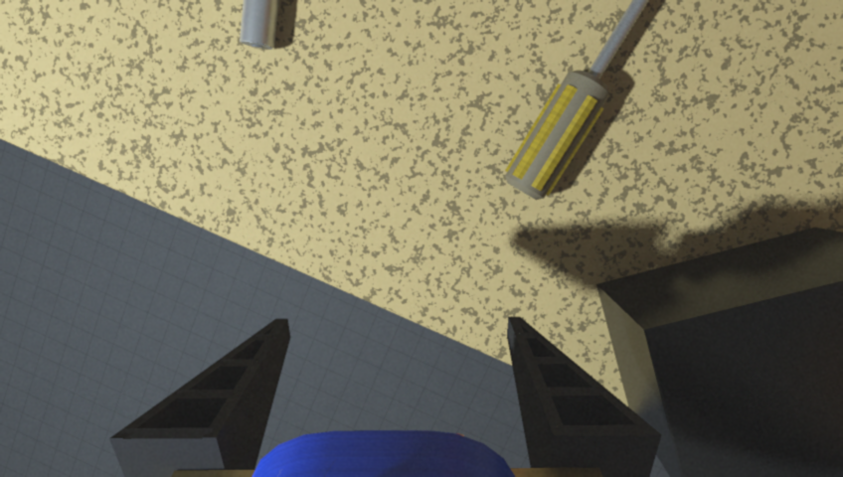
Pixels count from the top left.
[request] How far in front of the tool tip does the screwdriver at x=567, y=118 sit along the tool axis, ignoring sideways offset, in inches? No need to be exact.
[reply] 4 inches
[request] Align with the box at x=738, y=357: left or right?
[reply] right
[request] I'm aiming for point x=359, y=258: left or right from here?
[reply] left
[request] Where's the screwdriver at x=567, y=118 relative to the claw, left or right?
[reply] right
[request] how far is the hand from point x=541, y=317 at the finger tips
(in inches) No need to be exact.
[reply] 5 inches
